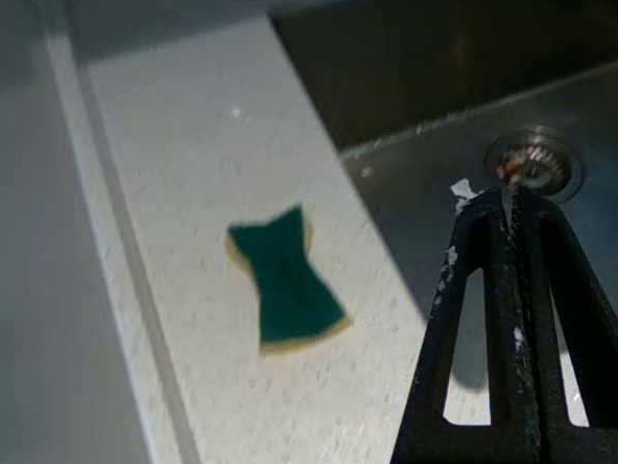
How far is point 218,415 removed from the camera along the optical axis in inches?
16.72

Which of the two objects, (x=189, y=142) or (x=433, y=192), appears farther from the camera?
(x=433, y=192)

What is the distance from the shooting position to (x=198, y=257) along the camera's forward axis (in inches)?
19.33

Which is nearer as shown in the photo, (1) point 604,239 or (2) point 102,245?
(2) point 102,245

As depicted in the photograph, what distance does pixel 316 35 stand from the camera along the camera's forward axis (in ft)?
2.20

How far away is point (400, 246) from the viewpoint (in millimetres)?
729

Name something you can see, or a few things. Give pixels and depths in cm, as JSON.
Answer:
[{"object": "sink drain", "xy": [536, 161], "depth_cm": 77.6}]

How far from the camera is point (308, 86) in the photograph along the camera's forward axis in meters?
0.71

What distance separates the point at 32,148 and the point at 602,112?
65.9 centimetres

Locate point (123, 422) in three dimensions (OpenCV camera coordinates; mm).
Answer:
(-89, 94, 357)

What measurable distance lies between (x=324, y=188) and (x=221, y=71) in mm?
153

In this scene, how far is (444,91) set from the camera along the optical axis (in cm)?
77.4

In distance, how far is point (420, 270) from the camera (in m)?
0.71

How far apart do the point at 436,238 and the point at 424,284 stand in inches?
2.53

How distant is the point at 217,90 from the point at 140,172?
9.9cm

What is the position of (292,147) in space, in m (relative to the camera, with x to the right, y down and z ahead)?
(-0.010, -0.065, 0.543)

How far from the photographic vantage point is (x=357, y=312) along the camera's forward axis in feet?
1.49

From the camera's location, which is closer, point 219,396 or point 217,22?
point 219,396
